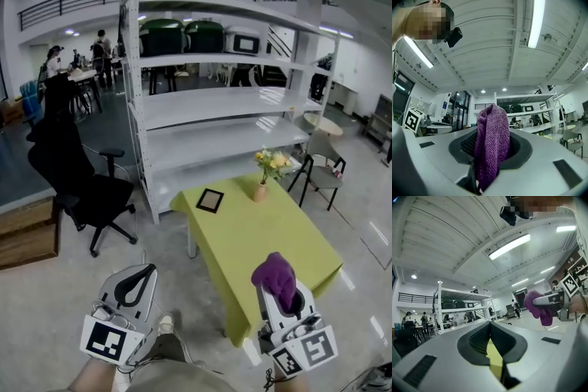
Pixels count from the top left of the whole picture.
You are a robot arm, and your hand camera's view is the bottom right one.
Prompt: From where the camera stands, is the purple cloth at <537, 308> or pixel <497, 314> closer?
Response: the purple cloth at <537, 308>

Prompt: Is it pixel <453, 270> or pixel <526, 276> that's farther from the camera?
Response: pixel <526, 276>

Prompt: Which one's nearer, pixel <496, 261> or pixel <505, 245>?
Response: pixel <505, 245>

